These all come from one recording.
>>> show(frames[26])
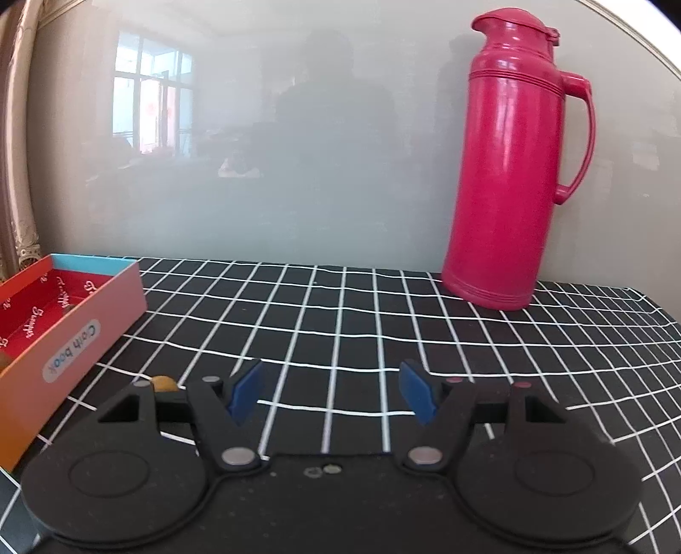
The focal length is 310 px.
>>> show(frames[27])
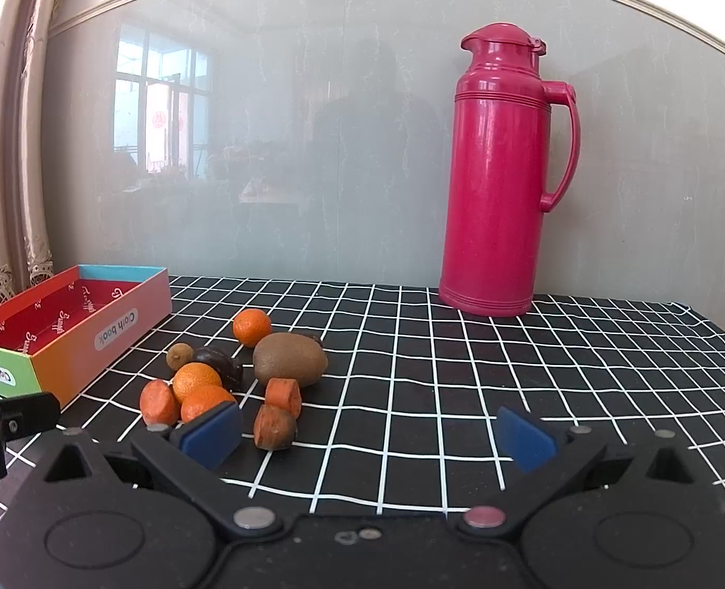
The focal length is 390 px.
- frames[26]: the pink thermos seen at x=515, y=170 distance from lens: 29.3 centimeters
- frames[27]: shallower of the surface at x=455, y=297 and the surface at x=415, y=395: the surface at x=415, y=395
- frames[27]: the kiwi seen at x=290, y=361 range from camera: 30.4 centimeters
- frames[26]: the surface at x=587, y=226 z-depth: 41.3 centimeters
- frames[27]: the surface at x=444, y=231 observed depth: 58.1 centimeters
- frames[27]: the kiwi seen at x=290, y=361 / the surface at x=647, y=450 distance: 26.8 centimeters
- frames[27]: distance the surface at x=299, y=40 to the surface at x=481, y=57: 27.8 centimeters
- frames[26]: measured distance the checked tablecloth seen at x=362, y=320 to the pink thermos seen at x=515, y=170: 24.0 centimeters
